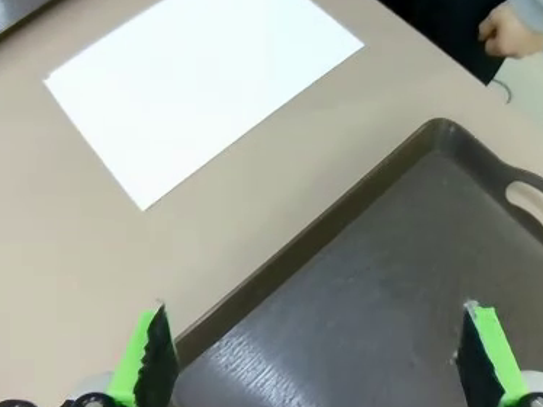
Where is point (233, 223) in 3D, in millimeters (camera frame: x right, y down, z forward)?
(-36, 18, 488)

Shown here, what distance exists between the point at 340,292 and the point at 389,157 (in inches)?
5.21

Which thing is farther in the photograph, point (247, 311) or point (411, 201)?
point (411, 201)

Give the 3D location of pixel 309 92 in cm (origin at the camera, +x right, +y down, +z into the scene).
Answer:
(4.0, -11.6, 54.3)

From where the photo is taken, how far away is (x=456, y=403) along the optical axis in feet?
1.35

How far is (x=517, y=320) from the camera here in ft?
1.44

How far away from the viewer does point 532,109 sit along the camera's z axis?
5.230ft

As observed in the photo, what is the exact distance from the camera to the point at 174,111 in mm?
536

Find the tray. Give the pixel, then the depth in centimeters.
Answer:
[415,295], 45.2 centimeters

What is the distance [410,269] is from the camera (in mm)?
460

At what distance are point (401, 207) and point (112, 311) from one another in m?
0.28

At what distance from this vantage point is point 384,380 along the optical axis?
1.392ft

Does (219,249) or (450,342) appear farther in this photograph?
(219,249)

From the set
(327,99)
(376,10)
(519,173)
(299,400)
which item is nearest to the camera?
(299,400)

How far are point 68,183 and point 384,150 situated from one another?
32.0 cm

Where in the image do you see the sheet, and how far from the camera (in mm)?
(202,71), 555 mm

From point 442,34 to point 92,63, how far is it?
1.772ft

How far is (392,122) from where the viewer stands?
527 mm

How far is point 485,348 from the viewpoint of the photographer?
0.365ft
